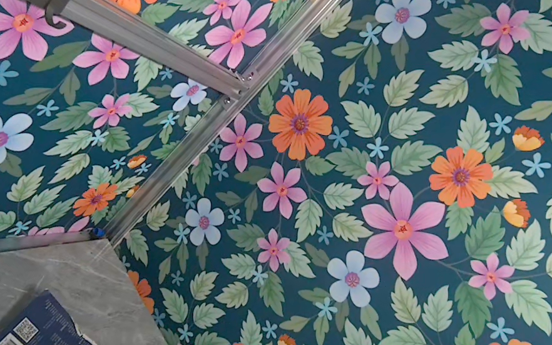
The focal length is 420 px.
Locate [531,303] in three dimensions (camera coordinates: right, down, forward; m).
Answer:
(0.372, 0.179, 0.621)

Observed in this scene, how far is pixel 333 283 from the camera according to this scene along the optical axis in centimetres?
73.7

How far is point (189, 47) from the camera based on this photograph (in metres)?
0.607

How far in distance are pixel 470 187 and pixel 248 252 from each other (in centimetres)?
40.2

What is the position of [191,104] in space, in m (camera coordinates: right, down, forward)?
(-0.155, -0.115, 0.755)

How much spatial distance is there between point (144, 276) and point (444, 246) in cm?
60.4

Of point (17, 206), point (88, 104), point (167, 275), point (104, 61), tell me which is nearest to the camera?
point (104, 61)

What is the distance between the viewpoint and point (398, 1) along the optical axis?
0.703 meters

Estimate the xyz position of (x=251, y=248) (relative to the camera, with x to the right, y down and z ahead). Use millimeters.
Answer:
(-50, 135, 800)

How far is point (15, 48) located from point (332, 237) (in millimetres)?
533

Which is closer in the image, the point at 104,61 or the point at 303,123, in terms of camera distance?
the point at 104,61

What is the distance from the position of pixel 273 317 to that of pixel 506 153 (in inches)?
18.55

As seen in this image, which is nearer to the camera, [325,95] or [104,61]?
[104,61]

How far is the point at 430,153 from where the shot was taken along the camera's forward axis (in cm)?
67.8

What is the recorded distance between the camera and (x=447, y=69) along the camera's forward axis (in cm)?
67.0

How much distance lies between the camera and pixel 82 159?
671 mm

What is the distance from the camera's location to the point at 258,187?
0.796m

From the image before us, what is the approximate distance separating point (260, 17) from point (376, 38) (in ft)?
0.659

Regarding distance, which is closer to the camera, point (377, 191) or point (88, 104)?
point (88, 104)

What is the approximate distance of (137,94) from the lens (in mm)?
638

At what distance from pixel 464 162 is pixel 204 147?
0.471m

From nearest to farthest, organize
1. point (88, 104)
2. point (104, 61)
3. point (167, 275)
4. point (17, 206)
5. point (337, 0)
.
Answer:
point (104, 61), point (88, 104), point (17, 206), point (337, 0), point (167, 275)

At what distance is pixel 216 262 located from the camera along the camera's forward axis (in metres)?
0.828
